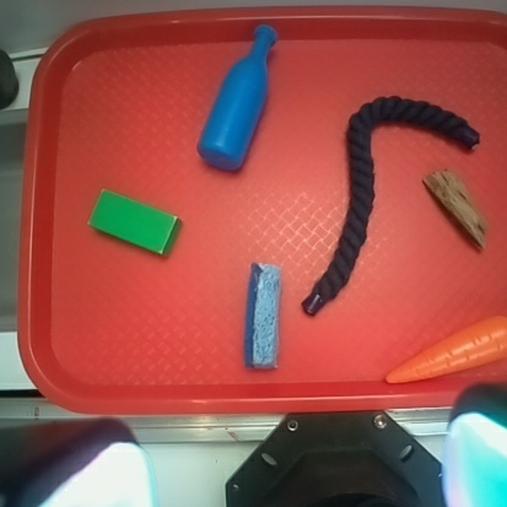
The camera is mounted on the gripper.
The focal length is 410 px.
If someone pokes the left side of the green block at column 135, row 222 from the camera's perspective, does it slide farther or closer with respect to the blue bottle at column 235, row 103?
closer
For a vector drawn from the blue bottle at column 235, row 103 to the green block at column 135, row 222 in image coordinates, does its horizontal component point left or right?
left
